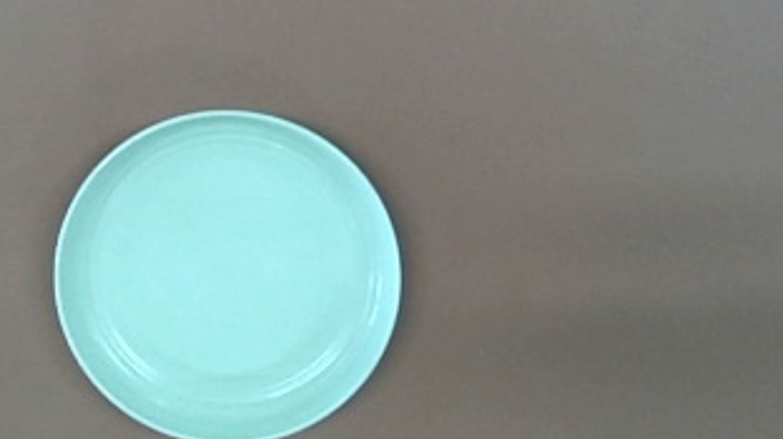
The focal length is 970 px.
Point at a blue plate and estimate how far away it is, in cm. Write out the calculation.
Pixel: (227, 277)
Opposite edges: (107, 158), (347, 397)
Apparent size = √((347 − 107)² + (397 − 158)²) = 339 px
True size ≈ 19.8 cm
Depth = focal length × true size ÷ apparent size = 970 × 19.8 ÷ 339 = 56.7 cm
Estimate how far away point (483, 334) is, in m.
0.583
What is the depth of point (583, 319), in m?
0.581
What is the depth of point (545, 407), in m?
0.589
